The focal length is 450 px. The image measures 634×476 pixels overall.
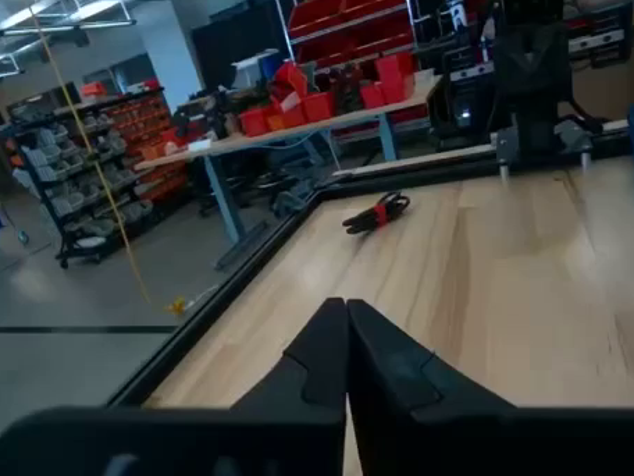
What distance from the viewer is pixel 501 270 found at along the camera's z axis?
17.58 inches

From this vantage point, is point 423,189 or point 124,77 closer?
point 423,189

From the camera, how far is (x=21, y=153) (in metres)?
3.645

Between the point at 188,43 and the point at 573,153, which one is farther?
the point at 188,43

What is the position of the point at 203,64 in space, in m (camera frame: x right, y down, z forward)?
(-1.286, -1.961, 5.099)

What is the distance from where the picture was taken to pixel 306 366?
0.070 meters

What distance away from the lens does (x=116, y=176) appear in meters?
4.345

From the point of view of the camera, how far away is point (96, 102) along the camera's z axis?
4255 millimetres

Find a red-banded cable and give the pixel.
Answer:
(376, 212)

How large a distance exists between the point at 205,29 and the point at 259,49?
682 mm

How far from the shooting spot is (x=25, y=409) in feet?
6.723

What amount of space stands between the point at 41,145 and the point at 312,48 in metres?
2.637

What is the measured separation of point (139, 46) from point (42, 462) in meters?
5.934

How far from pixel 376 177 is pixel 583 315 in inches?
20.34

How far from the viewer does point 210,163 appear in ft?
9.889

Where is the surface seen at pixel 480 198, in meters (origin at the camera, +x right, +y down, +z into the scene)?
(0.227, -0.055, 0.630)

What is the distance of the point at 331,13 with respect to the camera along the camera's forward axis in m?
4.263

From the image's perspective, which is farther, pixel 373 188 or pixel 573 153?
pixel 373 188
